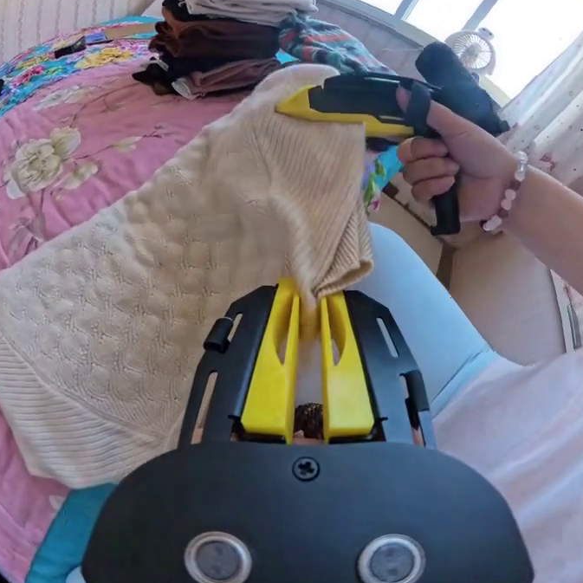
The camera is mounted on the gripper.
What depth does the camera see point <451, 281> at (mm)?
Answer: From where the picture was taken, point <451, 281> is about 1273 mm away.
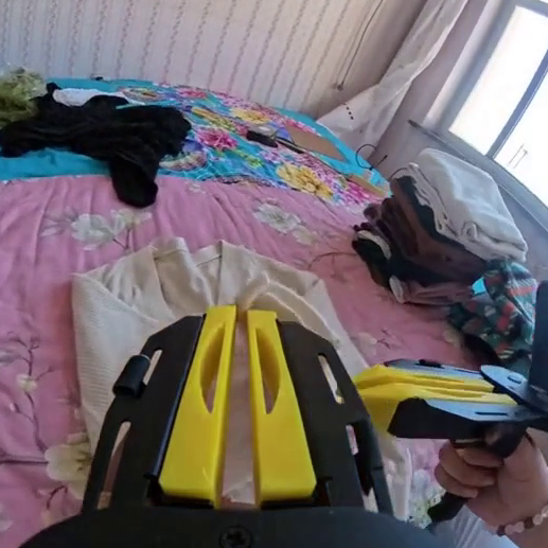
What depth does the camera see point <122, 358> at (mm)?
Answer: From where the picture was taken, point <122, 358> is about 322 mm away.
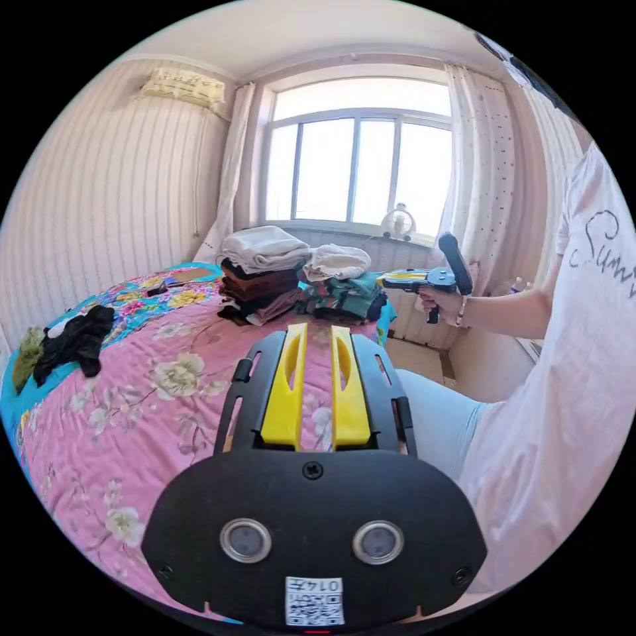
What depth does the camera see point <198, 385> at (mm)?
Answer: From where the picture was taken, point <198, 385> is about 373 mm away.
